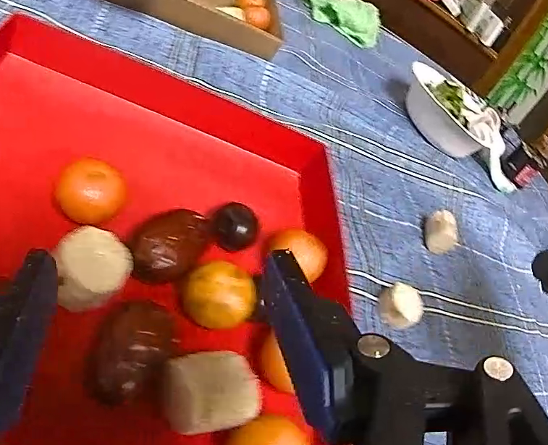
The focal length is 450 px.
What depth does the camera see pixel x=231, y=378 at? around 17.3cm
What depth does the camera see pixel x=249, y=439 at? around 16.8cm
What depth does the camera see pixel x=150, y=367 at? around 16.5cm
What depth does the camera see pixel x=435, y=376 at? around 8.0cm
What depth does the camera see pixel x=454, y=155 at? around 53.2cm
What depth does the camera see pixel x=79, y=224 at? around 20.5cm
